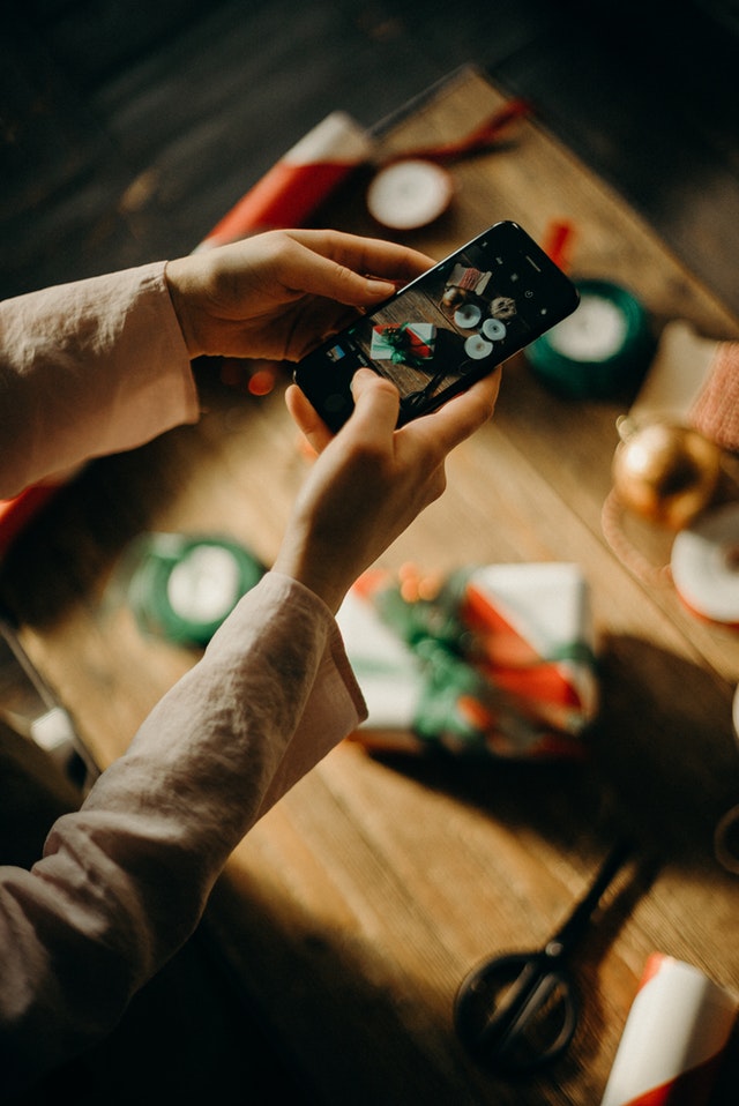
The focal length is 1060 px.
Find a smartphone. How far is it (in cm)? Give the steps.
Position in the image: (443, 326)
Edges: (310, 400), (554, 266)
Span in the image = sqrt((554 - 310)^2 + (400 - 266)^2) = 278 px
Physical span: about 16.1 cm
Distance = focal length * physical span / span in the image = 1060 * 16.1 / 278 = 61.4 cm
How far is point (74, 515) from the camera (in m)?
0.77
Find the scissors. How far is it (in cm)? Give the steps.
Position in the image: (528, 994)
Edges: (484, 1063), (629, 844)
Span in the image = sqrt((629 - 484)^2 + (1063 - 844)^2) = 263 px
Physical span: about 15.7 cm
Distance = focal length * physical span / span in the image = 1060 * 15.7 / 263 = 63.3 cm
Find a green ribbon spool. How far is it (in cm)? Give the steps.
Position in the image: (186, 584)
Edges: (125, 595), (265, 569)
Span in the image = sqrt((265 - 125)^2 + (595 - 569)^2) = 142 px
Physical span: about 9.6 cm
Distance = focal length * physical span / span in the image = 1060 * 9.6 / 142 = 71.7 cm
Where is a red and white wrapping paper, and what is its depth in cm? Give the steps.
Position in the image: (298, 180)
Edges: (196, 247), (363, 129)
Span in the image = sqrt((363 - 196)^2 + (247 - 129)^2) = 204 px
Physical span: about 15.6 cm
Distance = focal length * physical span / span in the image = 1060 * 15.6 / 204 = 81.1 cm
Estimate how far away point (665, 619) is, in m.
0.70
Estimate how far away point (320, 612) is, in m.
0.52
